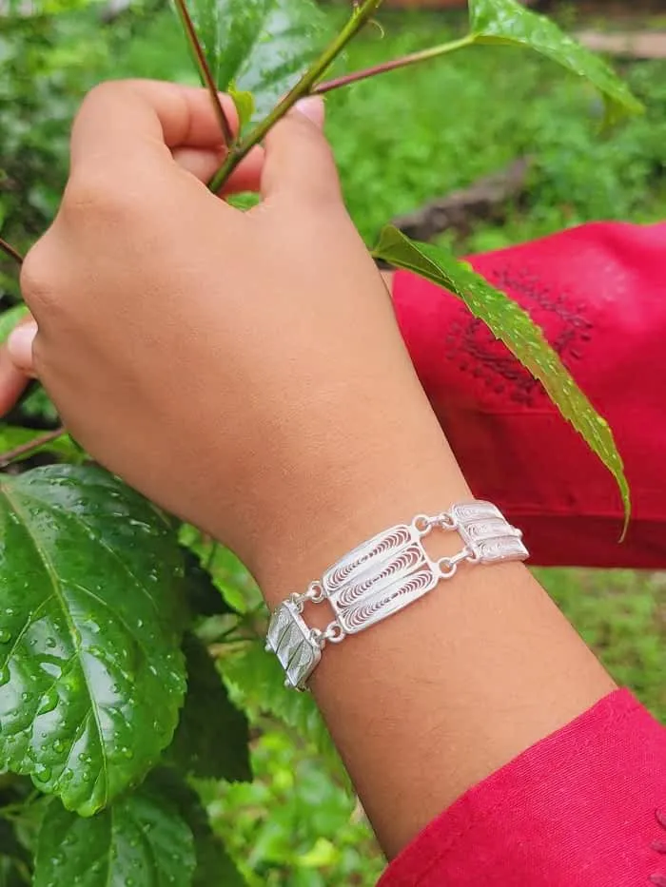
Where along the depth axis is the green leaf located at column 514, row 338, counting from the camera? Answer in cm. Approximately 30.0cm.
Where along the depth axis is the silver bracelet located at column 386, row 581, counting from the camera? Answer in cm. Approximately 30.0cm.
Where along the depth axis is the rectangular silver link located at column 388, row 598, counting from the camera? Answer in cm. Approximately 30.1cm.
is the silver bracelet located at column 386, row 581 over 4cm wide nope
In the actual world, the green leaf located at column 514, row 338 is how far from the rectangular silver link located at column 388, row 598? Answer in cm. I'd say 6.0cm.
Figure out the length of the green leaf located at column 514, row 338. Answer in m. About 0.080m, I think.
